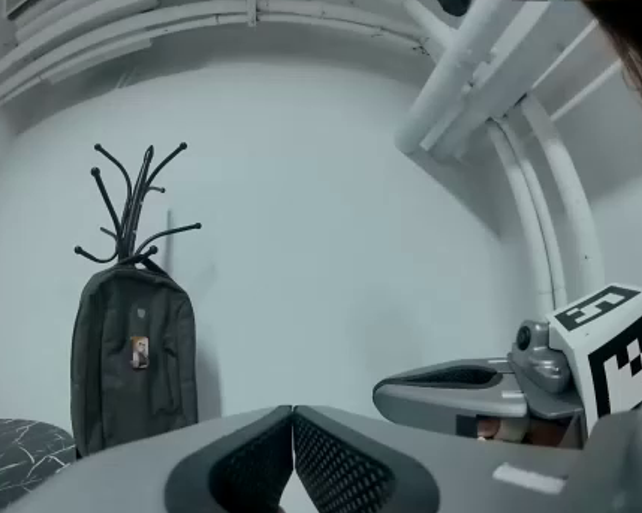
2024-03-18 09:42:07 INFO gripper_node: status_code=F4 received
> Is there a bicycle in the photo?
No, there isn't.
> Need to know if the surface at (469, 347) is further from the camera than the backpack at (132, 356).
yes
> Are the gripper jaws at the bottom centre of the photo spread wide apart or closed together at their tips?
The jaws are closed together at their tips.
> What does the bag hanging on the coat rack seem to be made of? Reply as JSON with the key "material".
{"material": "fabric"}
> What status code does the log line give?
The log line gives the status code F4.
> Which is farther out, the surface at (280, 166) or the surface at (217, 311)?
the surface at (280, 166)
